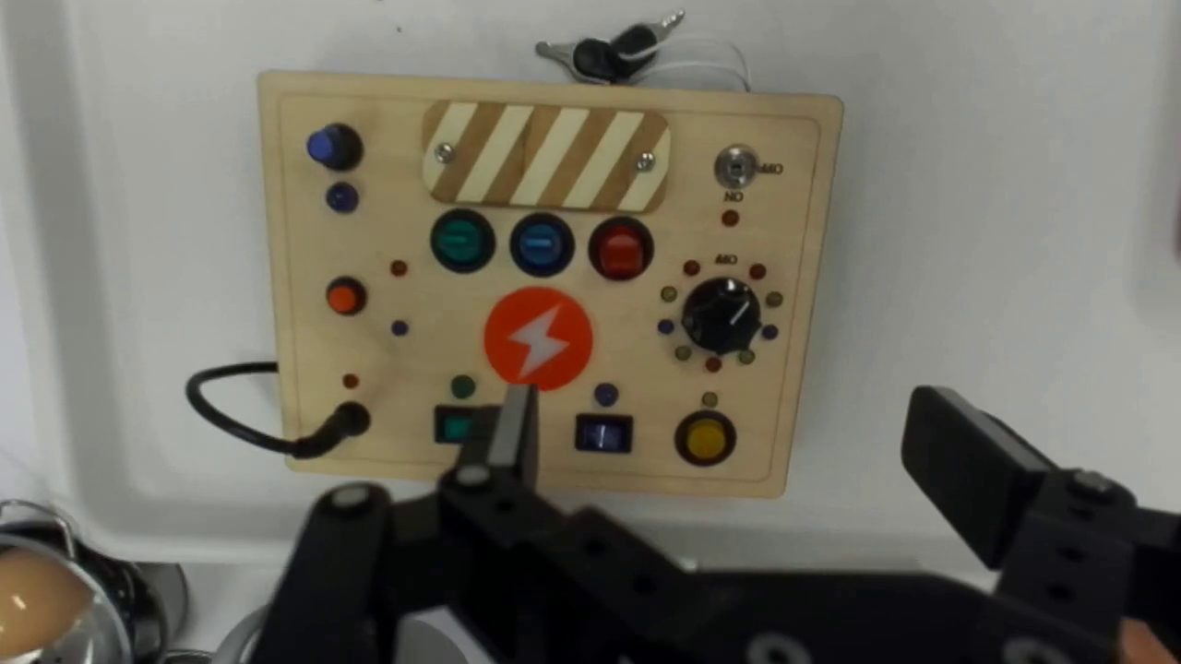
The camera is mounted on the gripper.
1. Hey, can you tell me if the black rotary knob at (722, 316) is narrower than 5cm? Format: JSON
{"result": true}
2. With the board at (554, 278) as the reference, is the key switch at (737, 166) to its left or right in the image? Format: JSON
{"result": "right"}
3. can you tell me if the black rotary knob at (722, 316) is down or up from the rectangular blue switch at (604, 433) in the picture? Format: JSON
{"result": "up"}
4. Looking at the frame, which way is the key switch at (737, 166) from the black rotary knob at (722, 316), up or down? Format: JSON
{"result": "up"}
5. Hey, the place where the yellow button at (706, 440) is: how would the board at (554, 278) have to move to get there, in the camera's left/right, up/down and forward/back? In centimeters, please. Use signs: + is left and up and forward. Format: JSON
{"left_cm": -5.5, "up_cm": -5.8, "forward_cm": 0.8}
